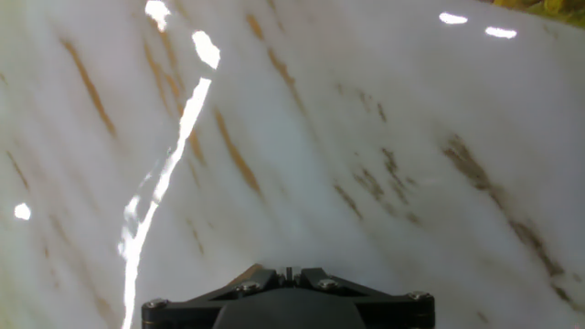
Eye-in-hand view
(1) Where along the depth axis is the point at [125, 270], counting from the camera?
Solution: I'd say 32 centimetres.
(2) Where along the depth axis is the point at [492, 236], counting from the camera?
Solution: I'd say 25 centimetres.
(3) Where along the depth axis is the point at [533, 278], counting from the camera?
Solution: I'd say 25 centimetres.
